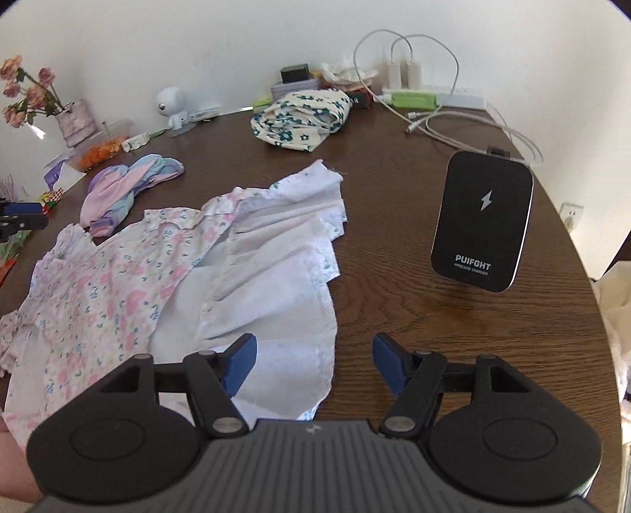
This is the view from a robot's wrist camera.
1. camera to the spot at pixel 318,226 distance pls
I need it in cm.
24 cm.
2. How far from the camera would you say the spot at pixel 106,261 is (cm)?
30 cm.
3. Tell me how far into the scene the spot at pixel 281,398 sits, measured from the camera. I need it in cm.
17 cm.
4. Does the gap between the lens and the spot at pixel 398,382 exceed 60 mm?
Yes.
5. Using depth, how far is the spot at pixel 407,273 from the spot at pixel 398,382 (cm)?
14 cm.
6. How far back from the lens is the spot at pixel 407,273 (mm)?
226 mm.
